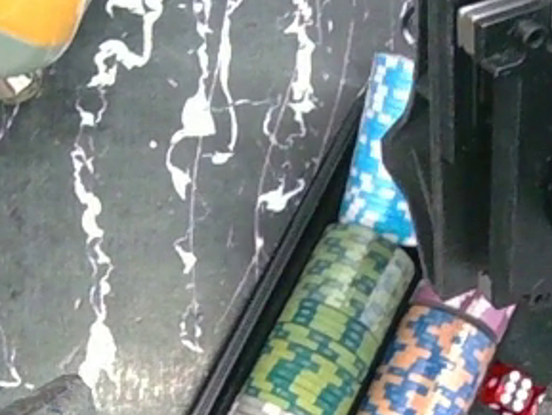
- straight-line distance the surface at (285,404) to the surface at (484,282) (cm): 8.8
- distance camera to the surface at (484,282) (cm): 23.9
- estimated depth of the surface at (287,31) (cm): 38.3
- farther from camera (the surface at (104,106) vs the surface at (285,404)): surface at (104,106)
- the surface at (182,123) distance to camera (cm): 36.0
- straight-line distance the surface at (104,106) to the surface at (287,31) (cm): 8.9
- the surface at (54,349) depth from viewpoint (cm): 32.2
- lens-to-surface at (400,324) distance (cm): 31.9
